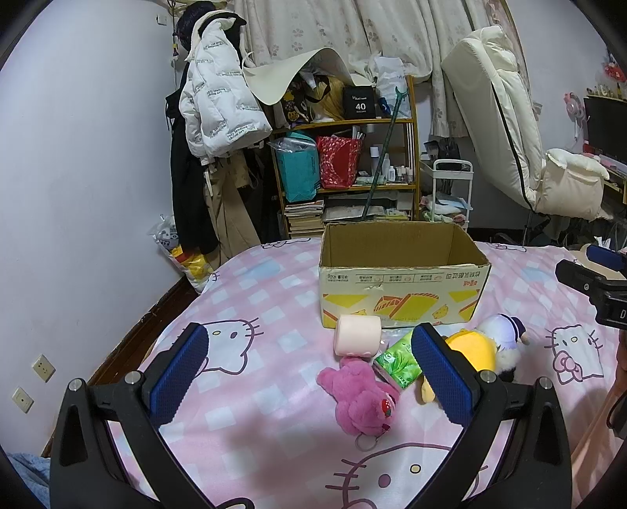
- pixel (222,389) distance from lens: 28cm.
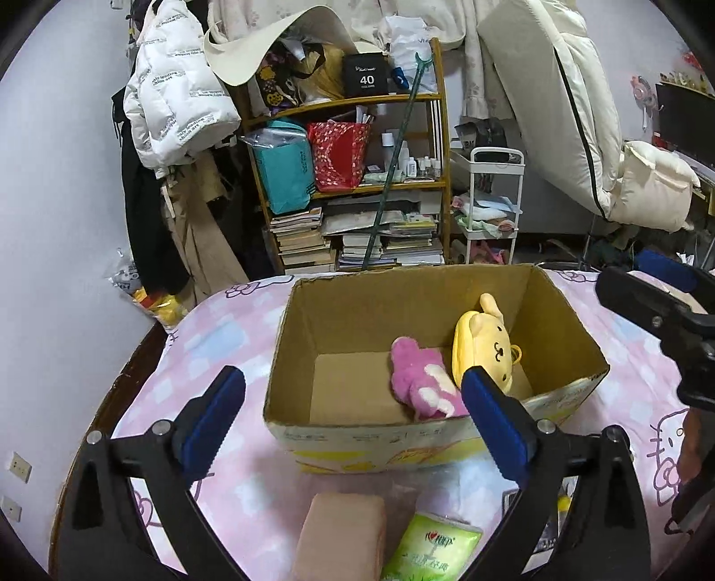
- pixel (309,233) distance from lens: 101cm.
